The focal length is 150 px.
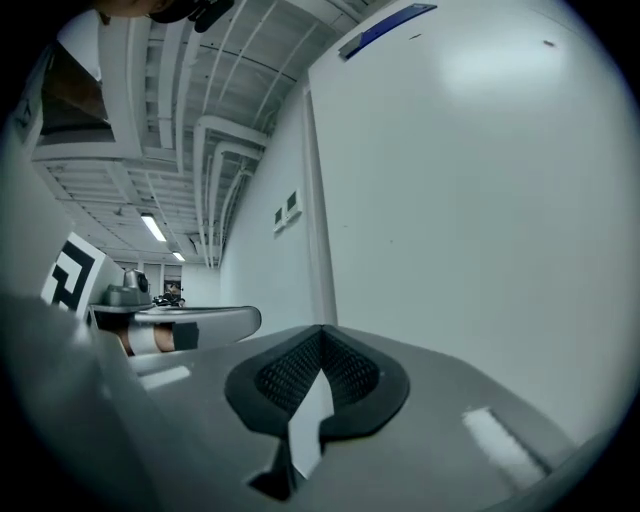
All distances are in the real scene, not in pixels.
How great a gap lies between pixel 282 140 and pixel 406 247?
793 mm

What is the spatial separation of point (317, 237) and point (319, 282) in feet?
0.317

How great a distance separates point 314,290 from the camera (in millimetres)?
331

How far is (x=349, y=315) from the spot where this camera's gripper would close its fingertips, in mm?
83

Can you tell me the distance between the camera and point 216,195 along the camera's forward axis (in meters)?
1.295

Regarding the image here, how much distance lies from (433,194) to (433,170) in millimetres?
26

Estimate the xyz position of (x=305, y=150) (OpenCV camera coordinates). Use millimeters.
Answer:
(-55, -307, 404)

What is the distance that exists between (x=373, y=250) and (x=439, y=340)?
11.1cm

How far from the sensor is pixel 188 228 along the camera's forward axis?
2.279m

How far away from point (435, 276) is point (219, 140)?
1.352m

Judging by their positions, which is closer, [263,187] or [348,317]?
[348,317]

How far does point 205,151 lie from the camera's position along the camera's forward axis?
86.0cm

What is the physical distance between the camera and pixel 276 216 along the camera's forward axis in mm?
556

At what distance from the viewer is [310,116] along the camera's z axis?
1.332 ft

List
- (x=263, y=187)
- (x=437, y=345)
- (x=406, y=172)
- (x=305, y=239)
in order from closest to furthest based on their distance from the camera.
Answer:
(x=437, y=345) → (x=406, y=172) → (x=305, y=239) → (x=263, y=187)

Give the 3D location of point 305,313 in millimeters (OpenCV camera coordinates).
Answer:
(-47, 157, 365)

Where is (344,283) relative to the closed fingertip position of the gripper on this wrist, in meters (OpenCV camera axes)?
(0.033, -0.013, 0.079)

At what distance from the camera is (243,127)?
0.728 meters

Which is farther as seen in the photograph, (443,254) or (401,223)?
(401,223)

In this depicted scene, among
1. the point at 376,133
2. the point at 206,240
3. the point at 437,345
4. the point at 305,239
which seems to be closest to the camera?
the point at 437,345

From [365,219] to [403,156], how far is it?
0.278ft

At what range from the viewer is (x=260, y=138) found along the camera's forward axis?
829 millimetres

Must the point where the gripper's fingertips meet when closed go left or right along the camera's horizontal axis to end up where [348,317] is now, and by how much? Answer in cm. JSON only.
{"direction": "right", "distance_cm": 3.7}

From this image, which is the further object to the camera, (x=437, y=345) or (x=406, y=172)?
(x=406, y=172)

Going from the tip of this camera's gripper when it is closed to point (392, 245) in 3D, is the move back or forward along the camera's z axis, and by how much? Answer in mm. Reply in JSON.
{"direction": "forward", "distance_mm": 40}

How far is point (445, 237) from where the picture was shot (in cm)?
11.0

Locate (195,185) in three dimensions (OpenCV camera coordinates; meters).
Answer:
(-1.170, -0.606, 1.062)
